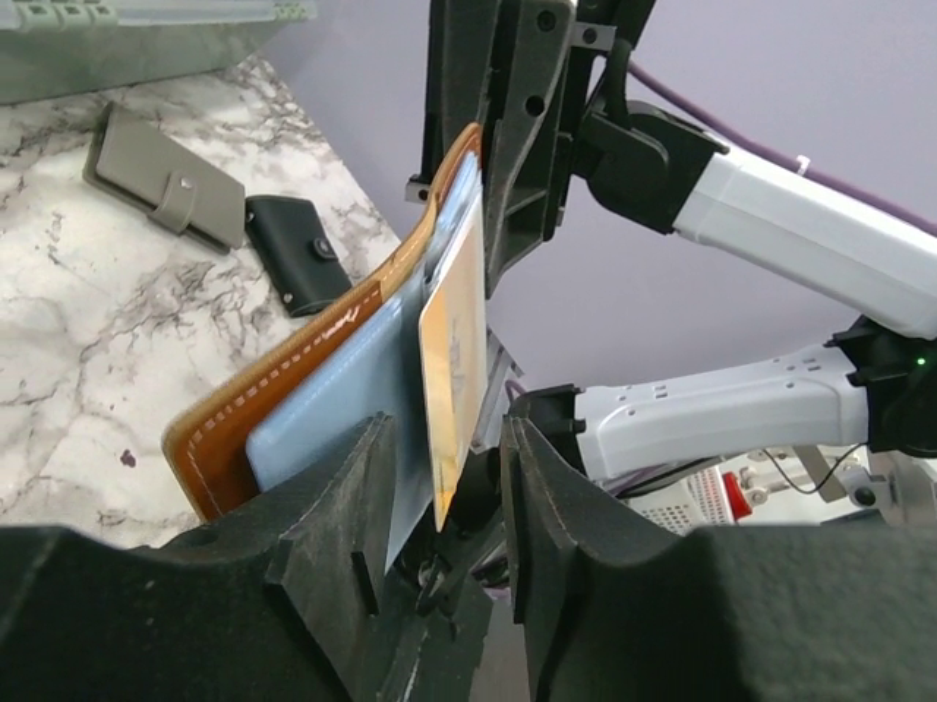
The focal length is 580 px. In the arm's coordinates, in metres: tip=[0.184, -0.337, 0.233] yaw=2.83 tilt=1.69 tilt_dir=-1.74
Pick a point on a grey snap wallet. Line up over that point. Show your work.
Grey snap wallet: pixel (135, 164)
Spot straight below the gripper: (46, 657)
Gap right in the image ≈ -0.111 m, ignoring height (the point only appears right of the landing spot because of the viewpoint)
Gap up in the image ≈ 0.269 m
Image right, in the arm's axes = (cos(yaw), sin(yaw)) = (cos(2.83), sin(2.83)) = (-0.952, 0.307)
Image up, in the arm's axes = (-sin(yaw), cos(yaw)) = (-0.307, -0.952)
Move = gap right × image right + gap up × image up = -0.111 × (-0.952, 0.307) + 0.269 × (-0.307, -0.952) = (0.023, -0.290) m
Goal = tip + move = (0.184, -0.337) + (0.023, -0.290) = (0.207, -0.627) m
Length of the move = √(0.023² + (-0.290)²) = 0.291 m
Lined up before moving (within 0.02 m)? 0.291 ≥ 0.02, so no
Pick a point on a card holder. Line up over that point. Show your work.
Card holder: pixel (207, 439)
Spot straight below the gripper: (46, 657)
Gap right in the image ≈ -0.051 m, ignoring height (the point only appears right of the landing spot because of the viewpoint)
Gap up in the image ≈ -0.032 m, ignoring height (the point only appears above the landing spot because of the viewpoint)
Image right, in the arm's axes = (cos(yaw), sin(yaw)) = (cos(2.83), sin(2.83)) = (-0.952, 0.307)
Image up, in the arm's axes = (-sin(yaw), cos(yaw)) = (-0.307, -0.952)
Move = gap right × image right + gap up × image up = -0.051 × (-0.952, 0.307) + (-0.032) × (-0.307, -0.952) = (0.058, 0.015) m
Goal = tip + move = (0.184, -0.337) + (0.058, 0.015) = (0.242, -0.322) m
Length of the move = √(0.058² + 0.015²) = 0.060 m
Lined up before moving (within 0.02 m)? 0.060 ≥ 0.02, so no
